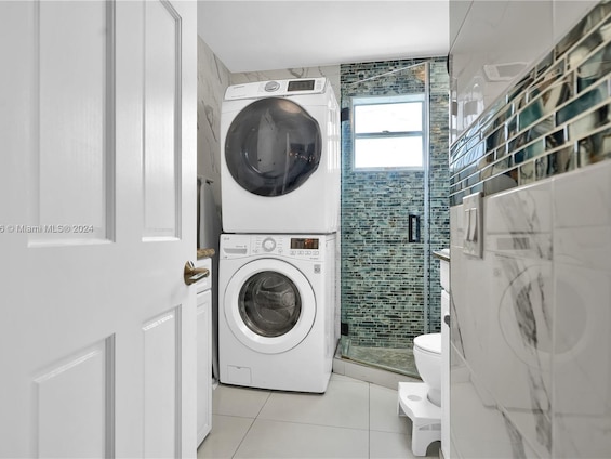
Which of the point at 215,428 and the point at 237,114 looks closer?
the point at 215,428

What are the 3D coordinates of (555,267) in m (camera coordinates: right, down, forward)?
(0.22, 0.03, 0.34)

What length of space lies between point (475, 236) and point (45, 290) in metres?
0.64

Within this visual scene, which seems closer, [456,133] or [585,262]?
[585,262]

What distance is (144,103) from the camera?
0.83 metres

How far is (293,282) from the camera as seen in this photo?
2.38m

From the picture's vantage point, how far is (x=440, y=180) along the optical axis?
2582 millimetres

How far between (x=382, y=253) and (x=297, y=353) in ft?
3.14

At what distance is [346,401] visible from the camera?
2.31 metres

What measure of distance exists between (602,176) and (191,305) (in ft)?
3.28

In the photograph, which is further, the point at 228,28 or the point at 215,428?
the point at 228,28

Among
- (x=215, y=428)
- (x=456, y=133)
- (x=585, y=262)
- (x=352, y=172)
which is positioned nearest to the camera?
(x=585, y=262)

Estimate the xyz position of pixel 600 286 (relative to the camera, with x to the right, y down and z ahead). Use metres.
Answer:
(0.21, 0.04, 0.27)

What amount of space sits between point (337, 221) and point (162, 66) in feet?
6.83

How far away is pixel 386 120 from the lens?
2814 mm

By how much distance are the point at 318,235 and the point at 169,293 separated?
1555 millimetres

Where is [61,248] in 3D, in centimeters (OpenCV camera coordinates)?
(-38, 3, 59)

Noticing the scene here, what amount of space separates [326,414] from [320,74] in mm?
2678

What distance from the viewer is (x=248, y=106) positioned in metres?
2.52

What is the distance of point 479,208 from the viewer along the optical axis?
0.56 m

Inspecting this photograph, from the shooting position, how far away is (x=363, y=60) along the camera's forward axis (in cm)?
321

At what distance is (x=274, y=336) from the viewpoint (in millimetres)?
2441

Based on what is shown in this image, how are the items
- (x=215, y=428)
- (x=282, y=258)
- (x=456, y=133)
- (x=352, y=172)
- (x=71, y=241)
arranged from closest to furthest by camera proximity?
(x=71, y=241) < (x=456, y=133) < (x=215, y=428) < (x=282, y=258) < (x=352, y=172)
